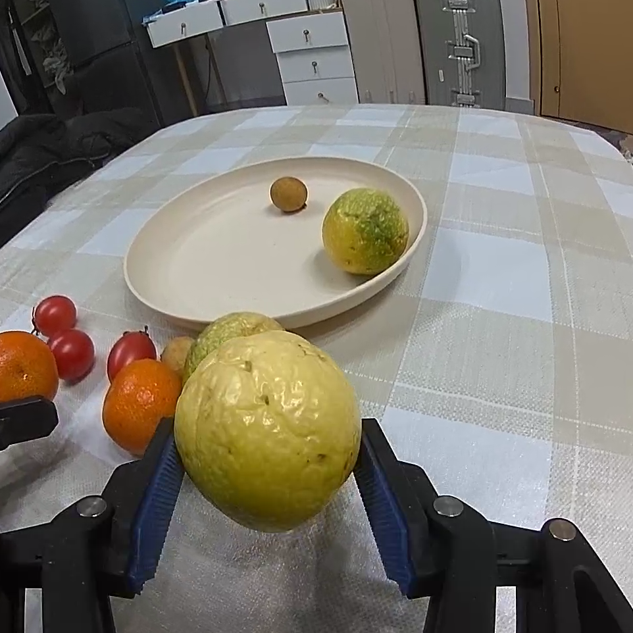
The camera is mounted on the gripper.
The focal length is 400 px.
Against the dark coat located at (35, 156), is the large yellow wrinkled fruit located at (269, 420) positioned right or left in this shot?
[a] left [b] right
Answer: b
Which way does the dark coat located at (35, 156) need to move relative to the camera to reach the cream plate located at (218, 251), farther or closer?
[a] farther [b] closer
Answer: b
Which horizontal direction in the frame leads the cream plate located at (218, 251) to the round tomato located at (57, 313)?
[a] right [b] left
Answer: b
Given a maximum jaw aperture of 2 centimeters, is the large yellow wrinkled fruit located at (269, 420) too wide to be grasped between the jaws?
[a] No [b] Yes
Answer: b
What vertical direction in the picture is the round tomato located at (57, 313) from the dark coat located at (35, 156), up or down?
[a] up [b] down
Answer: b
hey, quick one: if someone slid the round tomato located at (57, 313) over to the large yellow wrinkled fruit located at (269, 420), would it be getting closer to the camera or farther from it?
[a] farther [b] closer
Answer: b
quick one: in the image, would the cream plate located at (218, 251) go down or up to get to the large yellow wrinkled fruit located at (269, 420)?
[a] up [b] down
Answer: b
